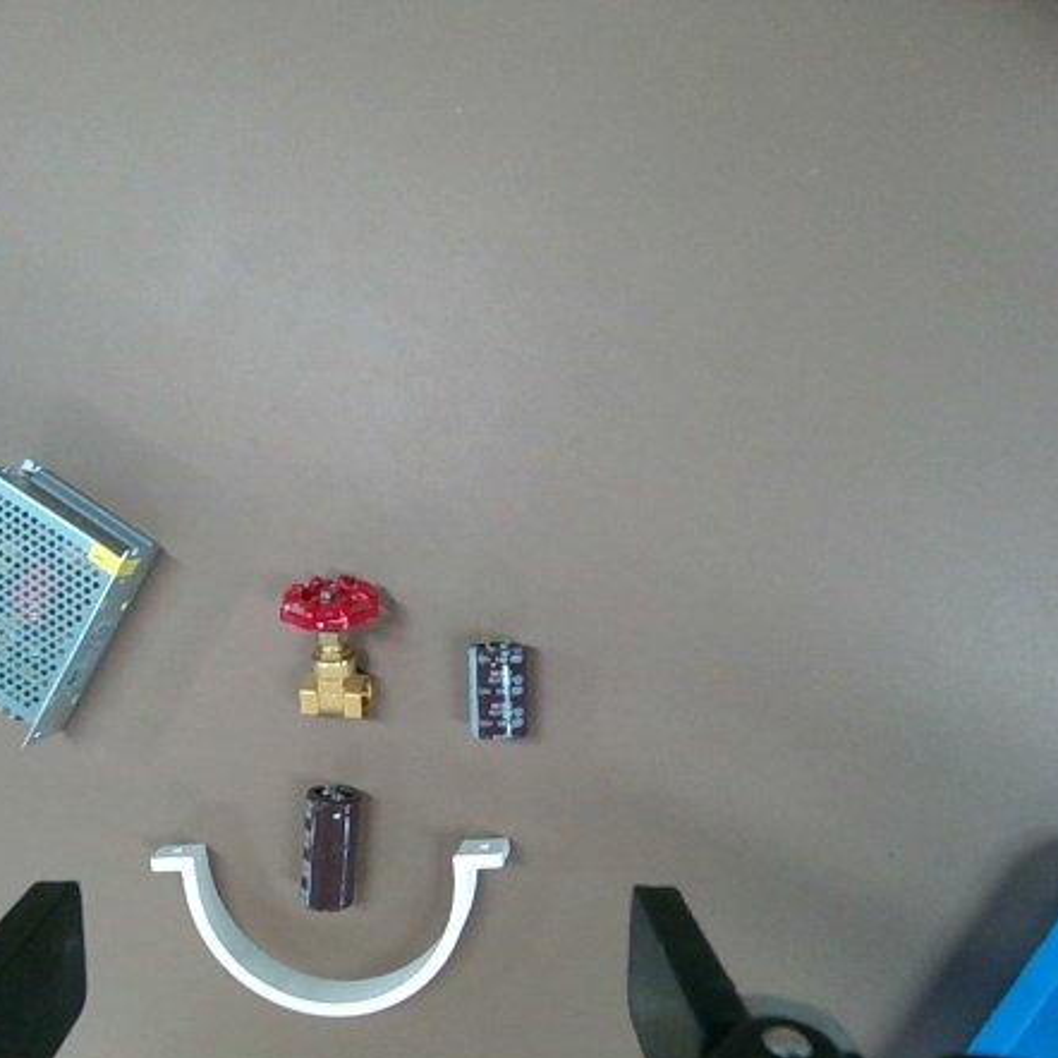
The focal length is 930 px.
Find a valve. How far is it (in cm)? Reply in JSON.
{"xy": [324, 609], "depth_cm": 46.6}
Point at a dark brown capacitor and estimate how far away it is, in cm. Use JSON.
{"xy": [329, 843], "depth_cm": 49.5}
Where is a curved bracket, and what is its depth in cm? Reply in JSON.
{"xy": [314, 994], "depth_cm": 51.3}
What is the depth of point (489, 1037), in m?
0.512
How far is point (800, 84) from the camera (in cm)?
44.0
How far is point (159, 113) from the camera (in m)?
0.505
